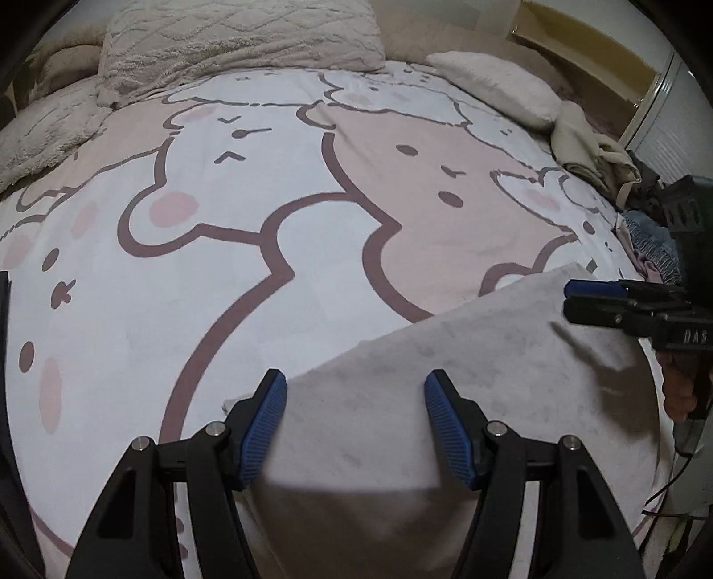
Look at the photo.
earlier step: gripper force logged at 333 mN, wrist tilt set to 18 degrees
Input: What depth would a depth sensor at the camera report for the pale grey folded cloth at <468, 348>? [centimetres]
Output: 13.4
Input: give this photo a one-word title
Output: bedding
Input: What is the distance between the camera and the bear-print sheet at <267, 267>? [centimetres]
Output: 15.0
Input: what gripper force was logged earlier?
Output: 333 mN
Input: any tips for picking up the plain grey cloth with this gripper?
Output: pinch it gently by an edge or corner and lift slowly so it doesn't drag the sheet along.
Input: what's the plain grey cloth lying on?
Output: it's lying on top of the sheet with the cartoon print on the bed.
